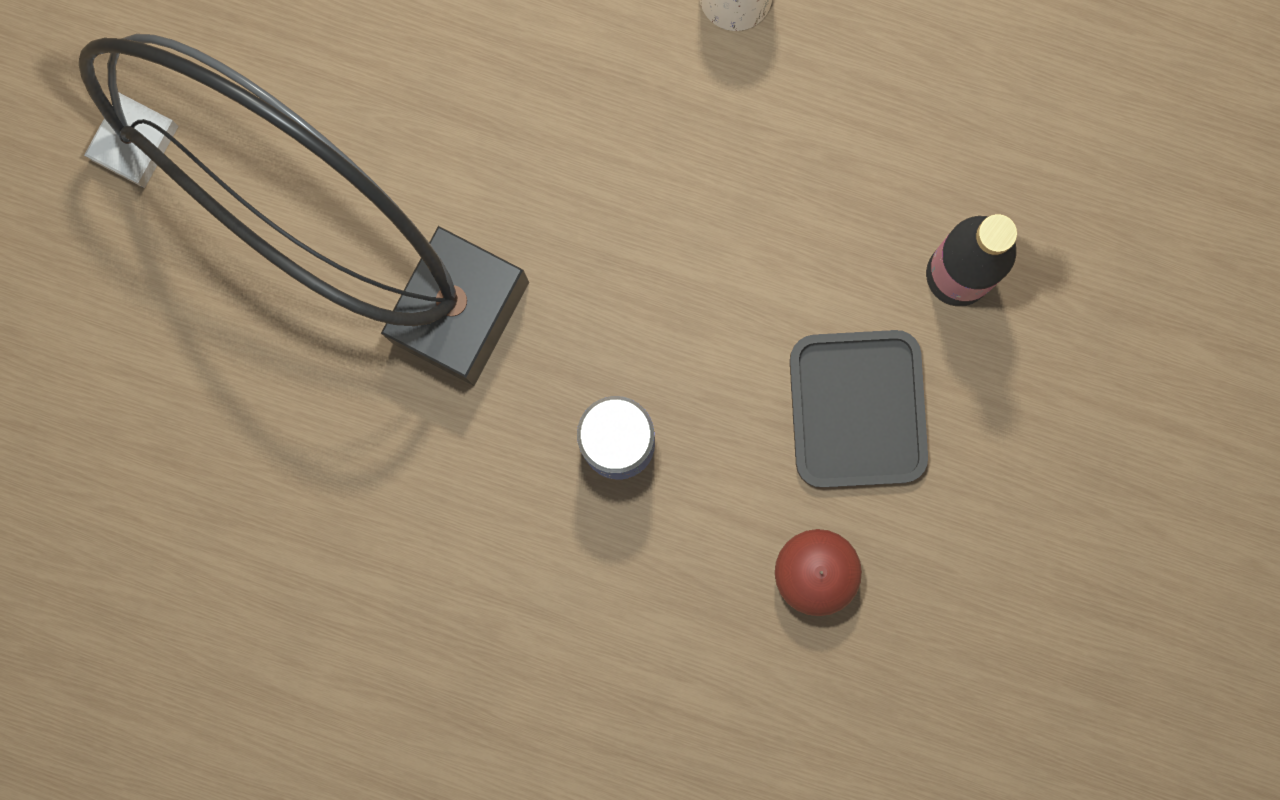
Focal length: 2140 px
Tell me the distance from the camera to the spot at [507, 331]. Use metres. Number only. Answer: 1.95
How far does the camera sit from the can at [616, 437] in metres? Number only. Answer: 1.81
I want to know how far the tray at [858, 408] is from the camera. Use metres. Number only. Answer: 1.93
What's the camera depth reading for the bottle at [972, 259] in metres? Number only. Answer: 1.77
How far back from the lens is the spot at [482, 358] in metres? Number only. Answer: 1.90
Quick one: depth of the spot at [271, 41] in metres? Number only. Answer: 1.97
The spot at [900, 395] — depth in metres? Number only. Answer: 1.93
